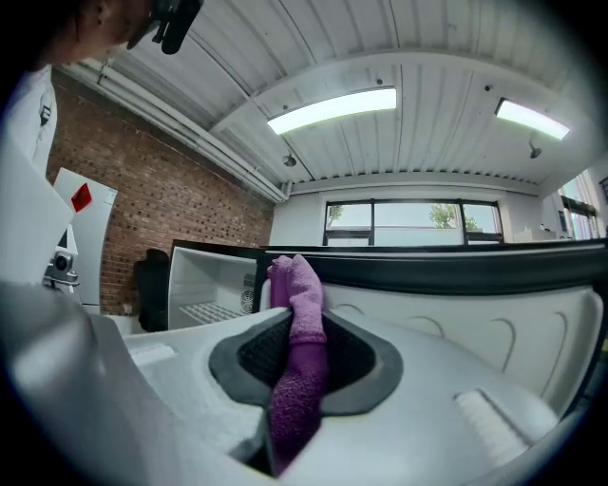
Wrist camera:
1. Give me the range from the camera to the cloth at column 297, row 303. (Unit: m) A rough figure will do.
0.1 m
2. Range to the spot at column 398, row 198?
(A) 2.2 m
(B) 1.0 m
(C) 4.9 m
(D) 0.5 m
A
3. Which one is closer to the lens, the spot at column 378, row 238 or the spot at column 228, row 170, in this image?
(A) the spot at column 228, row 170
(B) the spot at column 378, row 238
A
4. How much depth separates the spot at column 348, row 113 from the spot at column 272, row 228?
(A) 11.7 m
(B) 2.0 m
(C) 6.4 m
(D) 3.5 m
B
